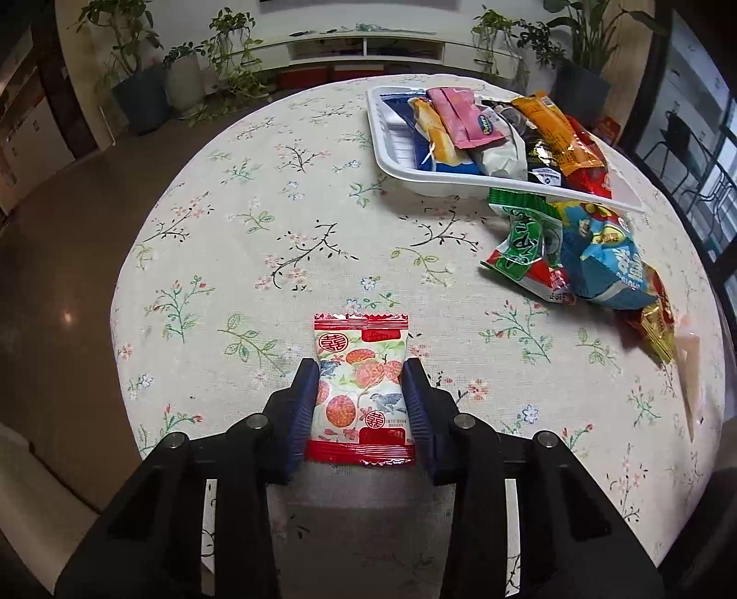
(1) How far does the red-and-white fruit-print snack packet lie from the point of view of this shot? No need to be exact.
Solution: about 116 millimeters
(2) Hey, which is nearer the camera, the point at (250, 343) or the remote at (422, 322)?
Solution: I'd need a view that shows the remote, and this one doesn't.
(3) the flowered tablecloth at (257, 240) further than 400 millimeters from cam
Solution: no
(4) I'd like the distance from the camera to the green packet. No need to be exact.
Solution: about 144 millimeters
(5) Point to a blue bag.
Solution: (603, 267)
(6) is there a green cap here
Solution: no
